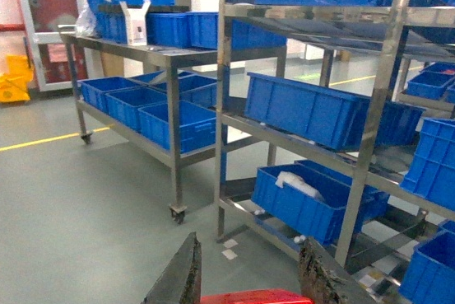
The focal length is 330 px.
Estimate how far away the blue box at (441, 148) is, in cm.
69.9
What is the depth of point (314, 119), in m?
1.096
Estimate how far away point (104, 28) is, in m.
2.170
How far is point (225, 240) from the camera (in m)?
1.701
